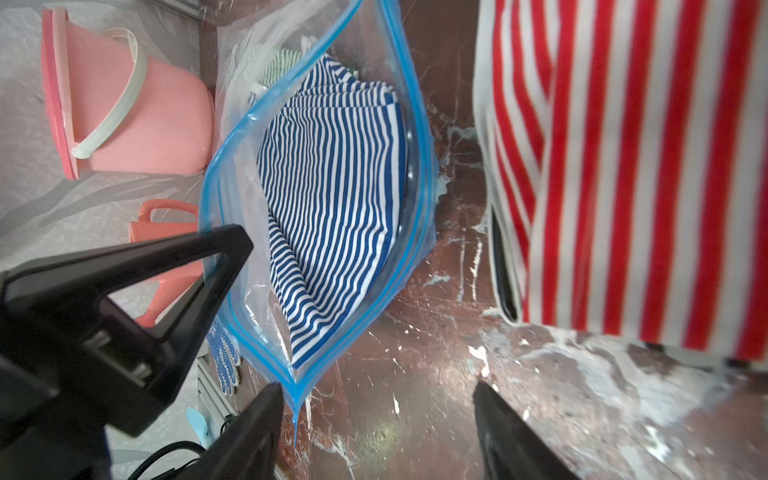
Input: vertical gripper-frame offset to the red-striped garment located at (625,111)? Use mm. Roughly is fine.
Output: 84 mm up
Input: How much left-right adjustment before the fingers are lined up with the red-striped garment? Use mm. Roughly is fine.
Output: 74 mm right
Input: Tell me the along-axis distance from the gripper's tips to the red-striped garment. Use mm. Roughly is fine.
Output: About 27 mm
